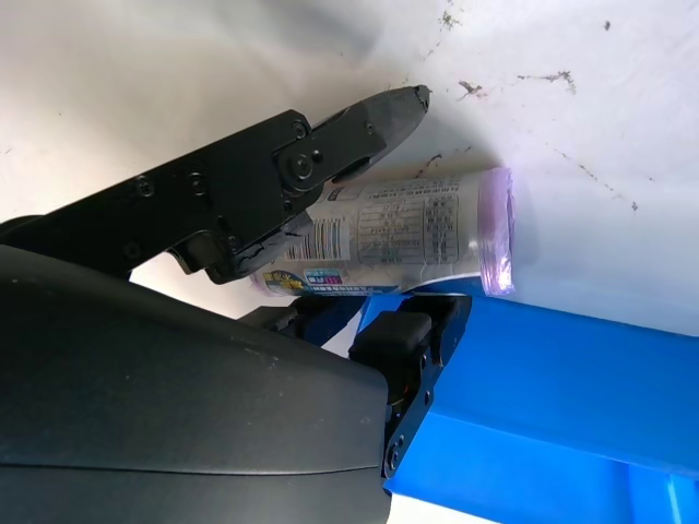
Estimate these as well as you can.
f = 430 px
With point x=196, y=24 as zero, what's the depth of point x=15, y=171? 92 mm.
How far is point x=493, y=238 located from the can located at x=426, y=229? 23 mm.
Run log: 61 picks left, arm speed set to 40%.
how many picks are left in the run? There are 61 picks left.
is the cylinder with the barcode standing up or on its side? It's lying on its side.
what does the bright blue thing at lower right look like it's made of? It looks like smooth blue plastic.
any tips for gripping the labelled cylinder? Close the jaws gently across its middle so the wrapper doesn't tear or get crushed.
